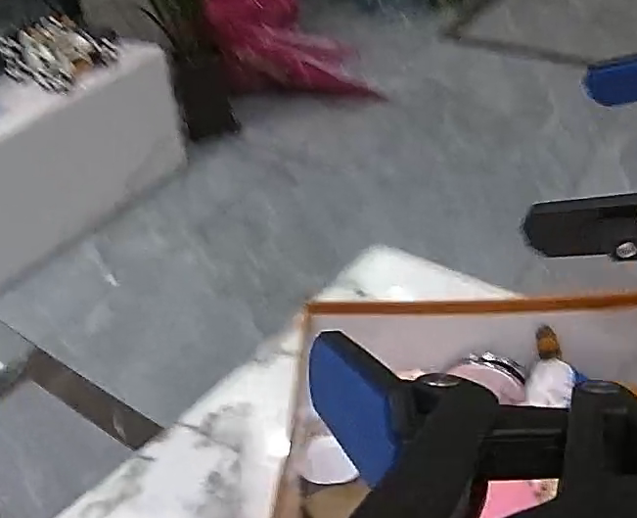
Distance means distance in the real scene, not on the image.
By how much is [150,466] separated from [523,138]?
1.373 m

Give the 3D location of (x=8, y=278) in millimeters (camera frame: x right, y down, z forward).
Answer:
(-611, 47, 1360)

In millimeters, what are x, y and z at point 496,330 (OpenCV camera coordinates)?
(127, 52, 507)

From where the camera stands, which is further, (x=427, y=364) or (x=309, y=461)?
(x=427, y=364)

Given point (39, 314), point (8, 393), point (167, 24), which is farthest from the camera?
point (167, 24)

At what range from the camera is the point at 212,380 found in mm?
1159

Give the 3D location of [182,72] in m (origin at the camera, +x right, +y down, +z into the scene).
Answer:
(-0.321, -0.447, 1.695)

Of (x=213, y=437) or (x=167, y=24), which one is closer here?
(x=213, y=437)

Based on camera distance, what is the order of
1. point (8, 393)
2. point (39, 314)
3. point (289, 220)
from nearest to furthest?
point (8, 393) < point (39, 314) < point (289, 220)

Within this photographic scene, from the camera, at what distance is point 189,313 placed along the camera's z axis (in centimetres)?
129.2

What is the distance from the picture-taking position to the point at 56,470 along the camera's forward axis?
1011 millimetres

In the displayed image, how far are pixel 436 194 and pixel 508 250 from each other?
235 millimetres

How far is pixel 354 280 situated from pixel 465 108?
124.0cm

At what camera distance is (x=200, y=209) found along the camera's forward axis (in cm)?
155.7

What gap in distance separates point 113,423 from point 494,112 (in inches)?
47.68

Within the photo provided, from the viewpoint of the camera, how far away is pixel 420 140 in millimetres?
1708

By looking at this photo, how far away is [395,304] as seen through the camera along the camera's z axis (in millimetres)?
507

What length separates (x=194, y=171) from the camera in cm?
168.3

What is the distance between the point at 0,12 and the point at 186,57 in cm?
46.3

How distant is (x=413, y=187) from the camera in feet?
5.097

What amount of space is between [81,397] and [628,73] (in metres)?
1.055

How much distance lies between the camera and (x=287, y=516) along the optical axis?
1.377ft

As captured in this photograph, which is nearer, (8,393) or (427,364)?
(427,364)
